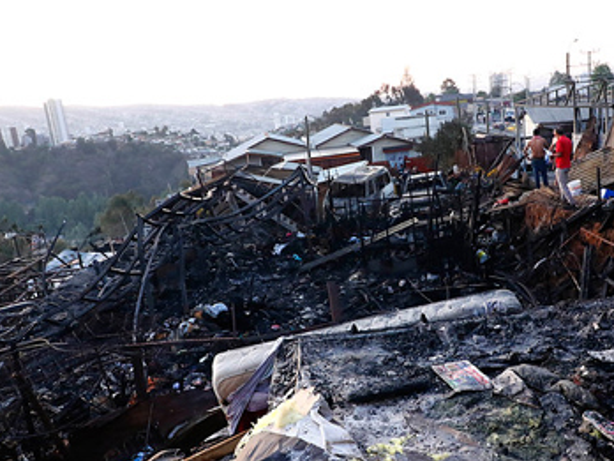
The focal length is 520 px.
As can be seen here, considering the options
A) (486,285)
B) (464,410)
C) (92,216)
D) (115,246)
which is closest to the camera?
(464,410)

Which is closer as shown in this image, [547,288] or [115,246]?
[547,288]

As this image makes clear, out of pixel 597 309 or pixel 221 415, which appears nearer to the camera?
pixel 597 309

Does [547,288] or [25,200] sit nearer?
[547,288]

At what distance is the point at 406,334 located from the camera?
13.0 ft

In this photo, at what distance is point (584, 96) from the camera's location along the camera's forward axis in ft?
82.0

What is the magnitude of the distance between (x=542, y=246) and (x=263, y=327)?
5539mm

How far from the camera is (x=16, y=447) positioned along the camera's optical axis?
6.60m

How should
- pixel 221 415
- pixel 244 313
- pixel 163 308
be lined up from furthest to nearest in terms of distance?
pixel 163 308 → pixel 244 313 → pixel 221 415

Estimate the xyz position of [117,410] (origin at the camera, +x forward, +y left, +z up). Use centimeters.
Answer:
(676, 238, -227)

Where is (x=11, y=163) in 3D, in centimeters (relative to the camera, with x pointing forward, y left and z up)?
(4777, 2610, 599)

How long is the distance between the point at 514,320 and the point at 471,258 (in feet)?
21.7

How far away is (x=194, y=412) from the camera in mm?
6908

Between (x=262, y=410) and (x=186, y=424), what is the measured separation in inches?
118

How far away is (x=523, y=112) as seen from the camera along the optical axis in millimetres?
22224

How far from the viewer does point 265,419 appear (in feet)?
9.72

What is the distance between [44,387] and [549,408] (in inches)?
294

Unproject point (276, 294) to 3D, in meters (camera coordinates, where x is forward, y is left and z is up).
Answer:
(12.06, 0.68, -1.47)

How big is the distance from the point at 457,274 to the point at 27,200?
1690 inches

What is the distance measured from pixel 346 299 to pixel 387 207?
6.00 m

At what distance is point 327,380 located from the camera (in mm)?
3334

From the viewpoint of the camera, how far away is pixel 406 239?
484 inches

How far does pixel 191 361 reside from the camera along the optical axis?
920 cm
